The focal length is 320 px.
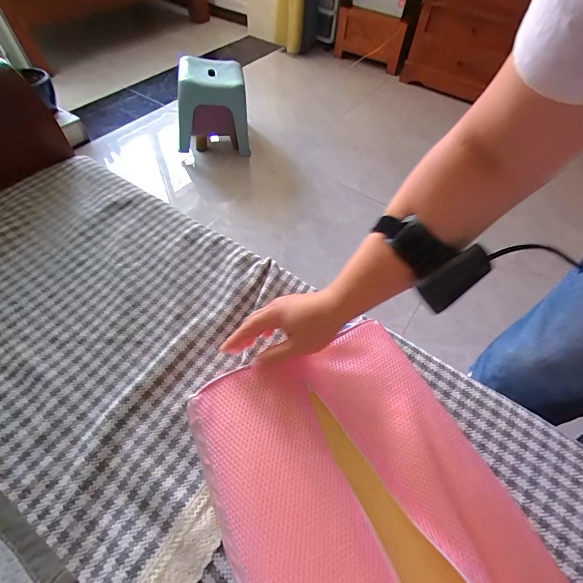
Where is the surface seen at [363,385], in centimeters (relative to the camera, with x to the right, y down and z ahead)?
(8.9, 11.5, 39.3)

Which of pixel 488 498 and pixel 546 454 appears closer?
pixel 488 498

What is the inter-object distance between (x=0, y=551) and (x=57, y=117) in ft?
5.943

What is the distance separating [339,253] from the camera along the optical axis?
115.3 centimetres

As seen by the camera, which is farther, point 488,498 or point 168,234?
point 168,234

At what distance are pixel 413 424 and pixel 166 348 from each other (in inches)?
14.08

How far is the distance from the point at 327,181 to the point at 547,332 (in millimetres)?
1302

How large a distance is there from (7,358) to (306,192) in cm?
130.6

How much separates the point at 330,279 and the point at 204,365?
692 mm

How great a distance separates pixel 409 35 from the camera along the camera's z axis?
6.433ft

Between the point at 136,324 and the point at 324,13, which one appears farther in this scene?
the point at 324,13

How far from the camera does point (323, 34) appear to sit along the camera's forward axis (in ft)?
7.386

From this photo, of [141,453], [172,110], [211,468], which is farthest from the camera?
[172,110]

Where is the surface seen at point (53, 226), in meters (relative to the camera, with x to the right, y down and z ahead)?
(-0.474, -0.129, 0.637)

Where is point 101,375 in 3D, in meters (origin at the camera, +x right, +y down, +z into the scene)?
(-0.275, 0.122, 0.464)

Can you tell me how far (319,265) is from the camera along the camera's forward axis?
114.2 centimetres

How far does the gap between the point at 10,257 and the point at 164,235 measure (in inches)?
10.62

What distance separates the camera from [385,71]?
6.991 ft

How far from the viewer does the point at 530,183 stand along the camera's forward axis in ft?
0.897

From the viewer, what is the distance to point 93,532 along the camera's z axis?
362 mm

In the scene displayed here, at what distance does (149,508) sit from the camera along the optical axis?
1.224 feet

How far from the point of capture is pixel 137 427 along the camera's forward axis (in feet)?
1.391

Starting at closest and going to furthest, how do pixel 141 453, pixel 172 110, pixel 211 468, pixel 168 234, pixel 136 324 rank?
pixel 211 468, pixel 141 453, pixel 136 324, pixel 168 234, pixel 172 110
